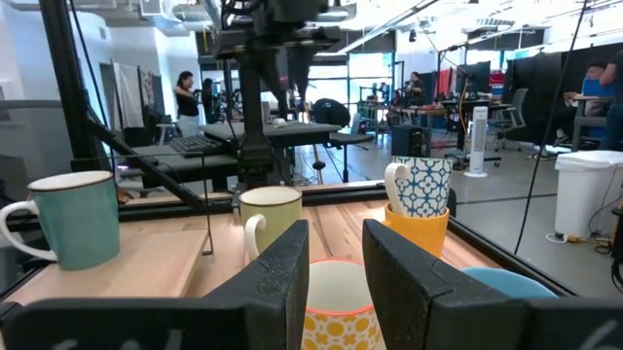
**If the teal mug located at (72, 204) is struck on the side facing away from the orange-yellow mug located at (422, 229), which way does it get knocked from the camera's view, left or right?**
Right

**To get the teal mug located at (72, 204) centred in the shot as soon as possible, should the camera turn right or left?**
Left

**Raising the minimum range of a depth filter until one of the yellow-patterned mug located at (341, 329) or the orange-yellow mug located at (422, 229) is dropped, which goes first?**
The yellow-patterned mug

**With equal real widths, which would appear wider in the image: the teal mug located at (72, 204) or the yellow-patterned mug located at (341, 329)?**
The yellow-patterned mug

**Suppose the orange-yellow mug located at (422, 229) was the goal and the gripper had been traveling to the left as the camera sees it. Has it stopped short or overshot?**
Overshot

